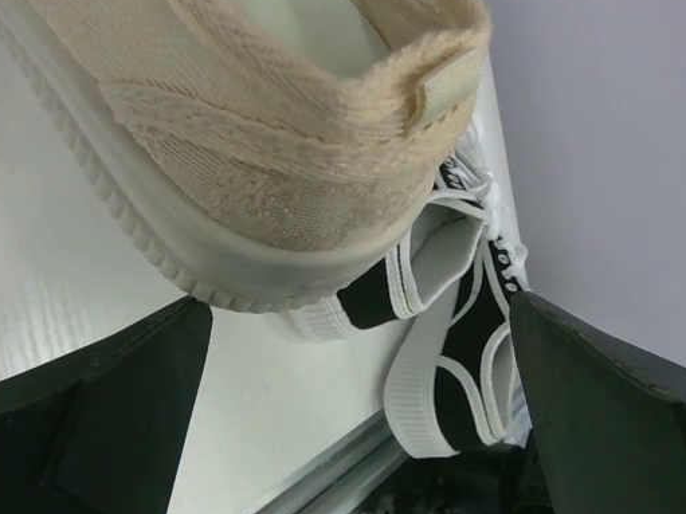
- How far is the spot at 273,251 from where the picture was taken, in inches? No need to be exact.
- Roughly 4 in.
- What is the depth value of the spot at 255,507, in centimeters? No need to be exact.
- Roughly 31 cm.
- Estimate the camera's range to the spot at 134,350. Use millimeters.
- Roughly 103 mm.
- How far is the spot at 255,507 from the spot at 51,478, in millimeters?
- Roughly 256 mm.
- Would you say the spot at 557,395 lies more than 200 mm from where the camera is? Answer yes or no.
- No.
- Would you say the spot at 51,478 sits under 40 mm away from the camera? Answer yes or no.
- No.
